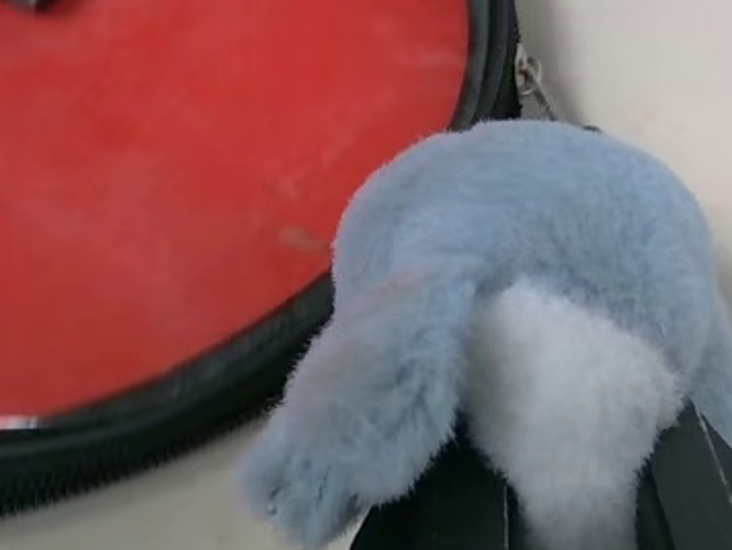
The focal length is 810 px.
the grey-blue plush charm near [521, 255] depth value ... 3 in
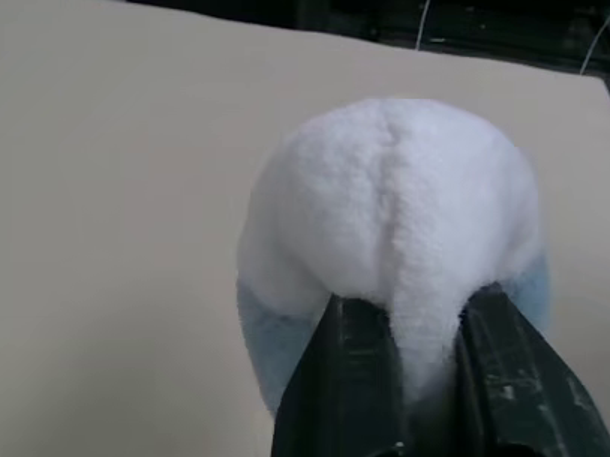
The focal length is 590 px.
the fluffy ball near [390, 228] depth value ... 3 in
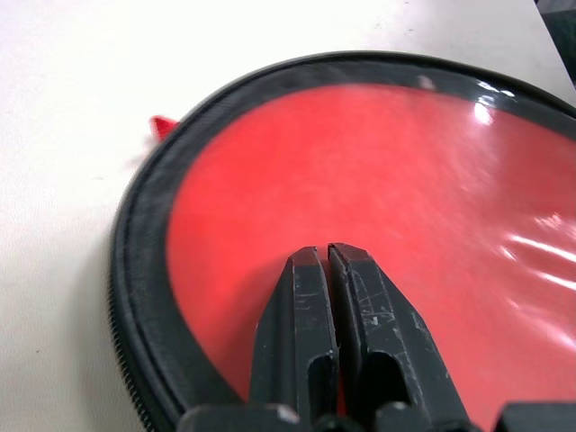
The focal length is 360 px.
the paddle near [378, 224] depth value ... 5 in
